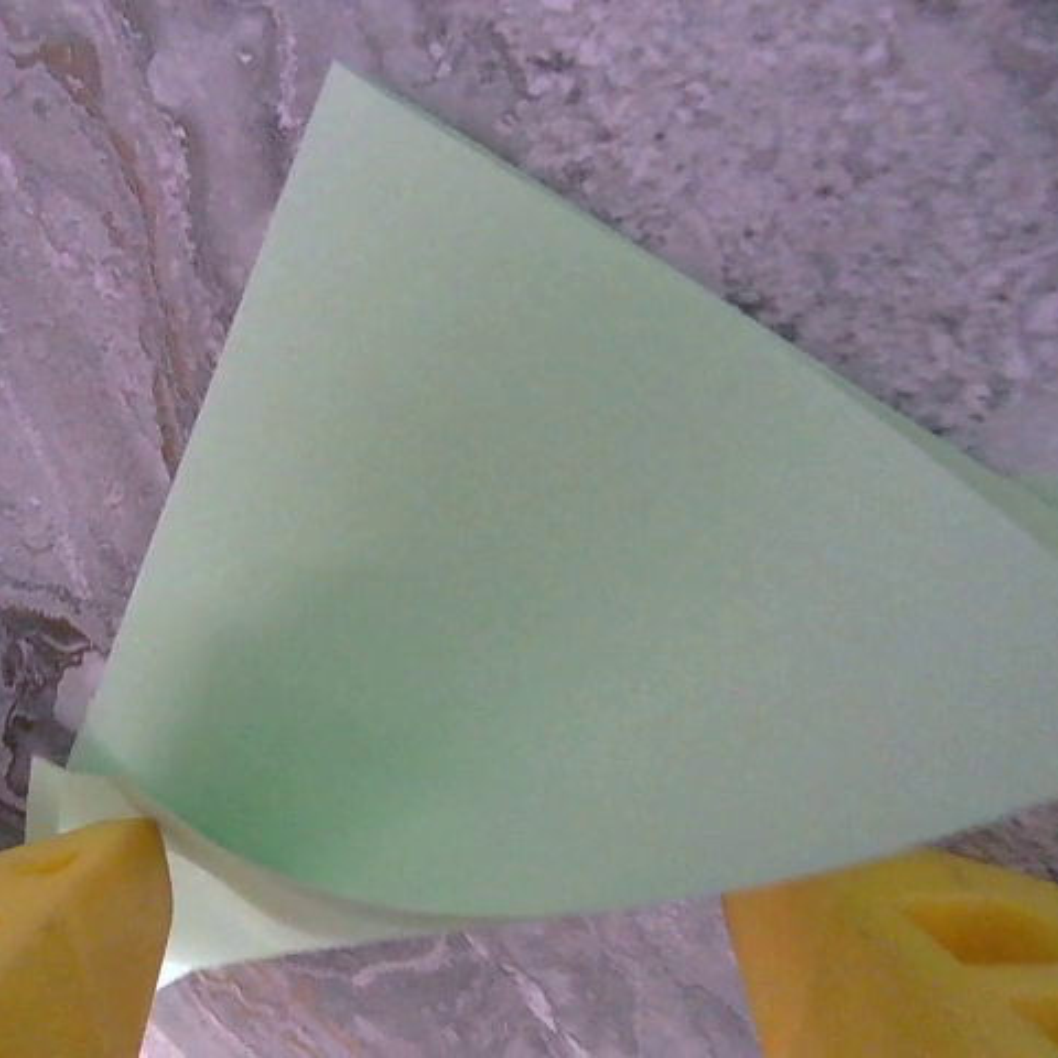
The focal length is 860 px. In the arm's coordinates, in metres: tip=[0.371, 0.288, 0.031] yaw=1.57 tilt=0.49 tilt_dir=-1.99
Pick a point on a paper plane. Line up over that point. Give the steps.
Paper plane: pixel (616, 596)
Spot straight below the gripper: (466, 836)
Error right in the image ≈ 0.015 m
Error up in the image ≈ 0.029 m
Image right, in the arm's axes = (cos(yaw), sin(yaw)) = (cos(1.57), sin(1.57)) = (0.001, 1.000)
Image up, in the arm's axes = (-sin(yaw), cos(yaw)) = (-1.000, 0.001)
Move = error right × image right + error up × image up = 0.015 × (0.001, 1.000) + 0.029 × (-1.000, 0.001) = (-0.029, 0.015) m
Goal = tip + move = (0.371, 0.288) + (-0.029, 0.015) = (0.342, 0.303) m
Length of the move = √((-0.029)² + 0.015²) = 0.033 m
Already lined up (within 0.02 m)? 0.033 ≥ 0.02, so no
